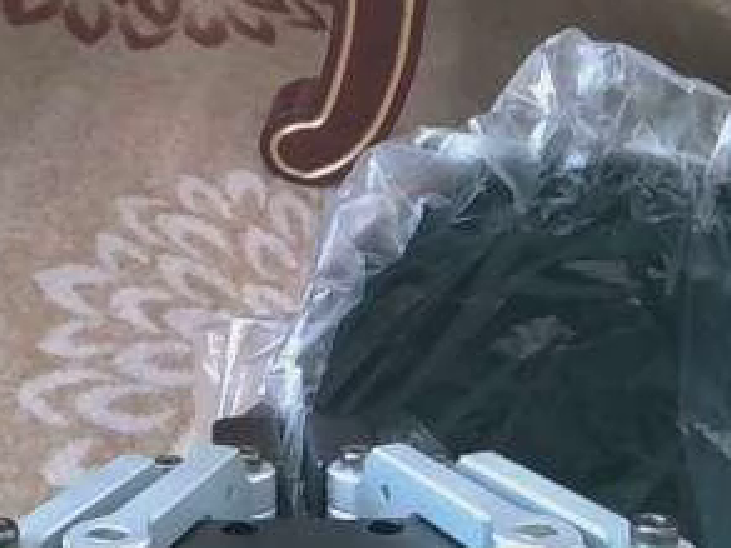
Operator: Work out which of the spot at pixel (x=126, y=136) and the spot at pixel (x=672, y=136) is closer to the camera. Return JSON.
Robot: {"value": "spot at pixel (x=672, y=136)"}
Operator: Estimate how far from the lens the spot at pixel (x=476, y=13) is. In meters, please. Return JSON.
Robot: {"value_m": 1.124}
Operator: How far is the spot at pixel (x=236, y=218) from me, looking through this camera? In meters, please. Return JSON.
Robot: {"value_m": 0.744}
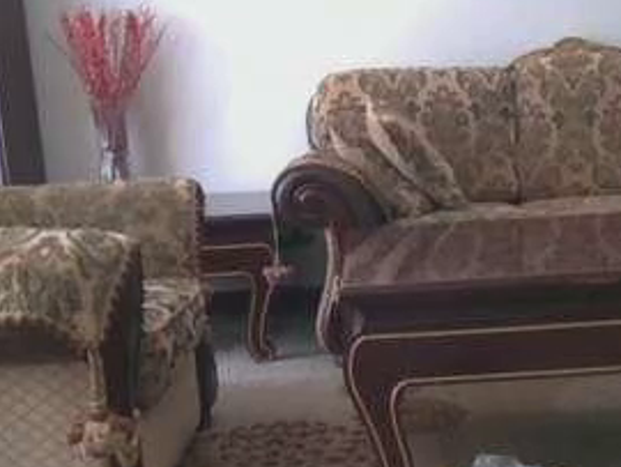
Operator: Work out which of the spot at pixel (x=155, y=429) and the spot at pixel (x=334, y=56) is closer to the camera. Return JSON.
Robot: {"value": "spot at pixel (x=155, y=429)"}
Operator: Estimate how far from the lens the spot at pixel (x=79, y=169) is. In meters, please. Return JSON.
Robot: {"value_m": 3.605}
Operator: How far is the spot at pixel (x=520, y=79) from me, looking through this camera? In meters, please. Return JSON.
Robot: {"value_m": 3.406}
